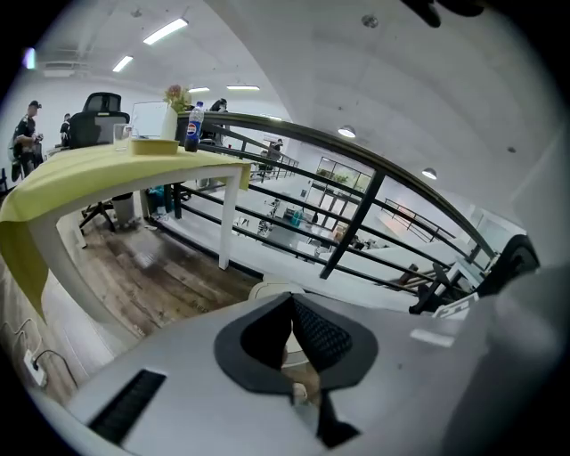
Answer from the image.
Input: Is it more than 30cm from the camera to the bin at <268, 289>?
Output: Yep
Input: Say the depth of the point at <191, 254>. I need it in cm.
Output: 92cm
Input: Say whether the point at <244, 240> is located less than 300cm from the camera that shot this.
Output: Yep
Input: Where along the depth axis is the point at <267, 285>, counting from the camera? I need it in cm.
Output: 46cm
Input: Looking at this photo, what's the depth of the point at <332, 114>? I need it in cm.
Output: 348cm
Input: Can you tell how far the point at <357, 109> is from the camera? I need it in cm.
Output: 287cm
Input: What's the z-distance of the point at <383, 136> from the camera? I need it in cm.
Output: 343cm
